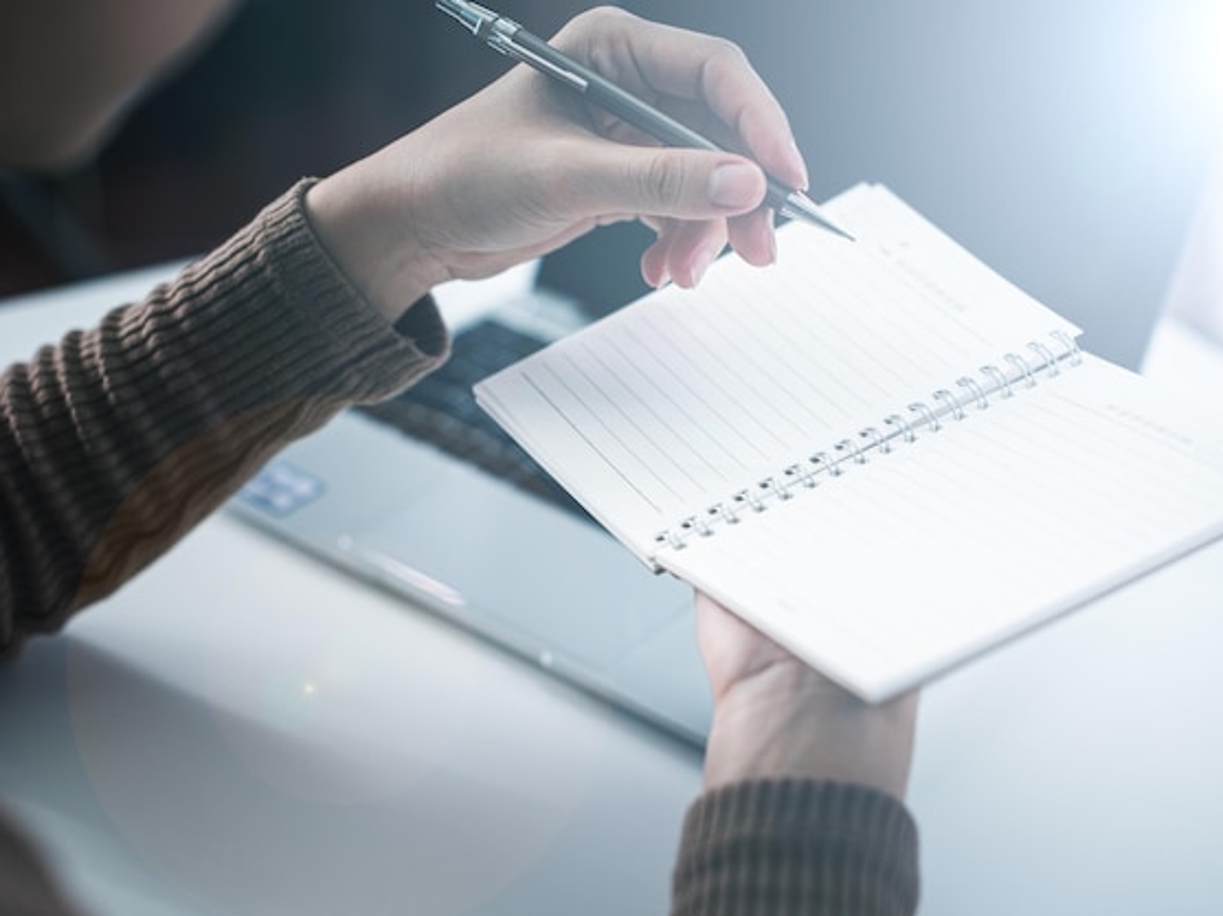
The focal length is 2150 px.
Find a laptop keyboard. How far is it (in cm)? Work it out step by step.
Location: (466, 418)
Edge pixels: (438, 367), (589, 521)
Apparent span = √((589 - 438)² + (521 - 367)²) = 216 px
Real span ≈ 8.3 cm
Depth = focal length × real span / apparent span = 2150 × 8.3 / 216 = 82.6 cm
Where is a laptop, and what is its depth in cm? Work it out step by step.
Location: (488, 519)
Edge pixels: (352, 409), (708, 730)
Apparent span = √((708 - 352)² + (730 - 409)²) = 479 px
Real span ≈ 17.7 cm
Depth = focal length × real span / apparent span = 2150 × 17.7 / 479 = 79.4 cm
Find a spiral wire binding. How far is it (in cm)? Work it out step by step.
Location: (881, 436)
Edge pixels: (657, 541), (1074, 343)
Apparent span = √((1074 - 657)² + (541 - 343)²) = 462 px
Real span ≈ 13.7 cm
Depth = focal length × real span / apparent span = 2150 × 13.7 / 462 = 63.8 cm
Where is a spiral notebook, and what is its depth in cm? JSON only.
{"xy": [879, 449], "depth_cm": 63.7}
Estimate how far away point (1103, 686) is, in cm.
74.1
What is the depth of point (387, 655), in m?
0.761
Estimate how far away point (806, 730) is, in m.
0.598
